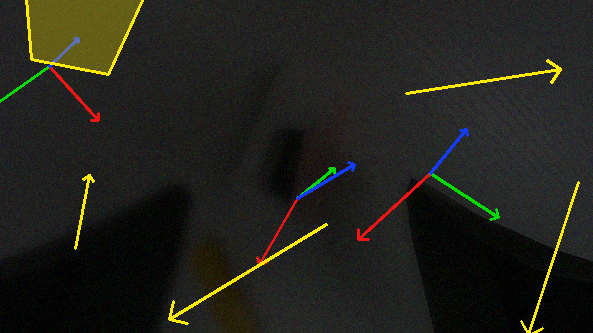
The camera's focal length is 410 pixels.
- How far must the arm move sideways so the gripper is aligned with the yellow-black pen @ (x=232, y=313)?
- Left 3.2 centimeters.
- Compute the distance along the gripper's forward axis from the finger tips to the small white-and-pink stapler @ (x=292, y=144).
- Around 2.4 centimeters.
